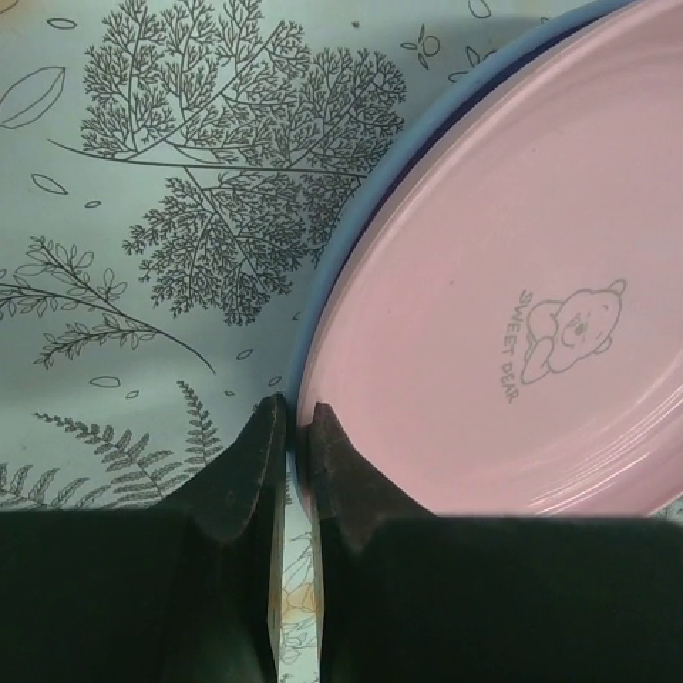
Measured from the fingertips, the pink plate near [544, 305] is 9 cm away.
Straight-line range from the fingertips to the blue plate near [518, 53]: 10 cm.
